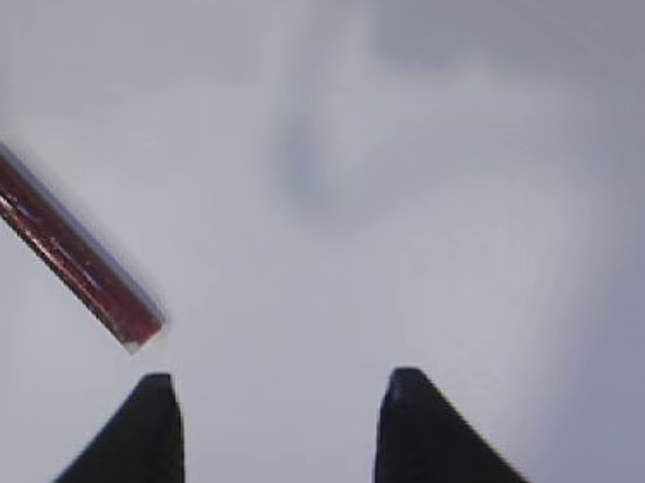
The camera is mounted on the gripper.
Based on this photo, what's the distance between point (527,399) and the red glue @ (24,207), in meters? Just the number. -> 0.181
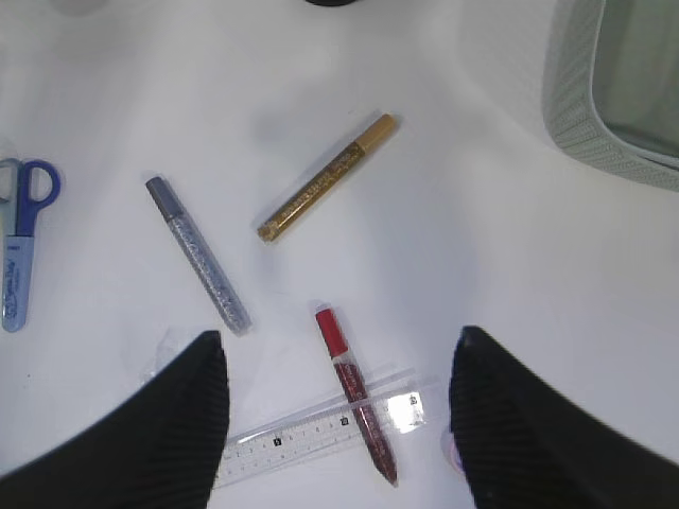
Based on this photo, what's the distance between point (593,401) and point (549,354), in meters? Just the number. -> 0.045
